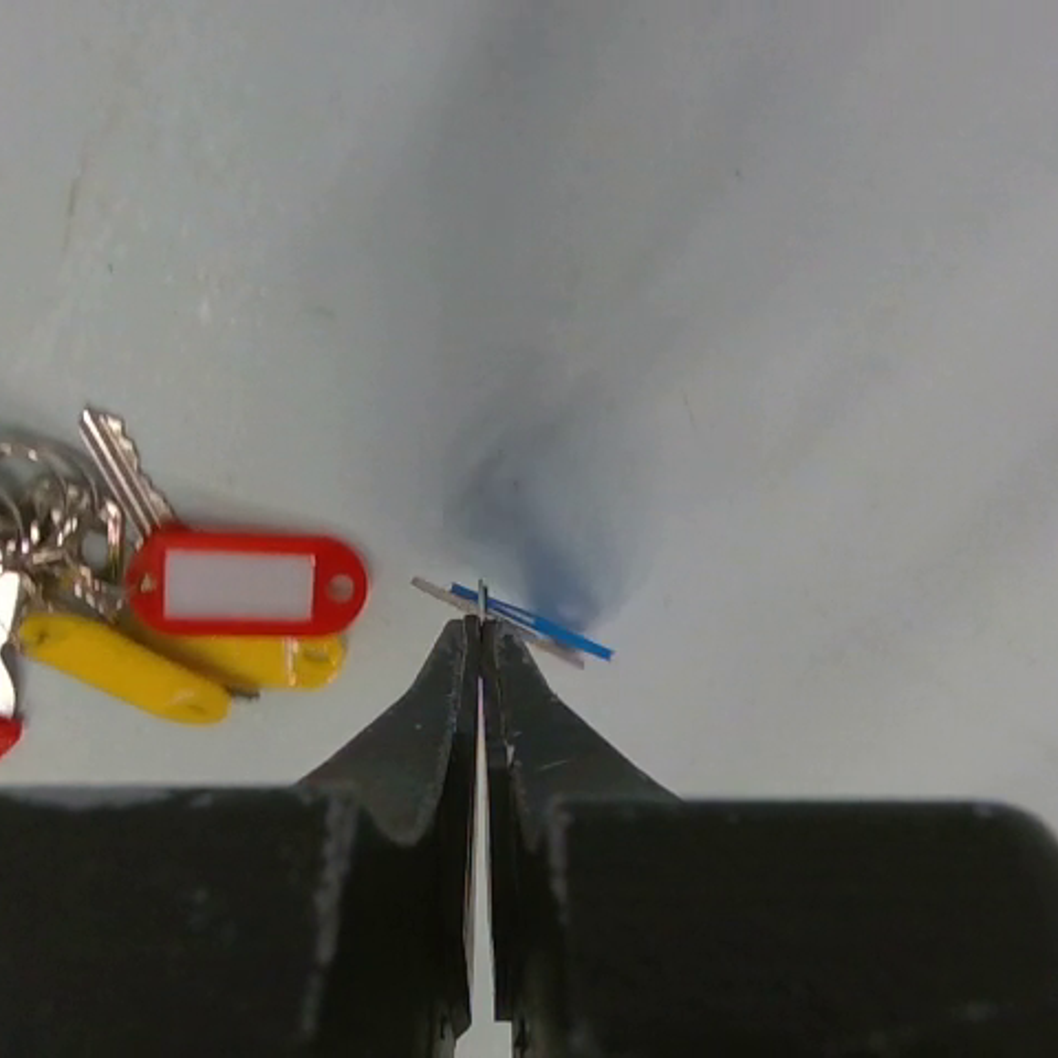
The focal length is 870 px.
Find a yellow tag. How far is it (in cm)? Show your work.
Location: (84, 649)
Opposite edges: (22, 620), (225, 713)
Size in the image = √((225 − 22)² + (713 − 620)²) = 223 px
Physical size ≈ 4.7 cm
Distance = focal length × physical size ÷ size in the image = 870 × 4.7 ÷ 223 = 18.3 cm
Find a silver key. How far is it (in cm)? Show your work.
Location: (142, 501)
Opposite edges: (88, 407), (157, 528)
Size in the image = √((157 − 88)² + (528 − 407)²) = 139 px
Physical size ≈ 2.7 cm
Distance = focal length × physical size ÷ size in the image = 870 × 2.7 ÷ 139 = 16.9 cm
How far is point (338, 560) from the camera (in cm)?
18.4
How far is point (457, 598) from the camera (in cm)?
19.4
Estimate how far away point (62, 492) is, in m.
0.173
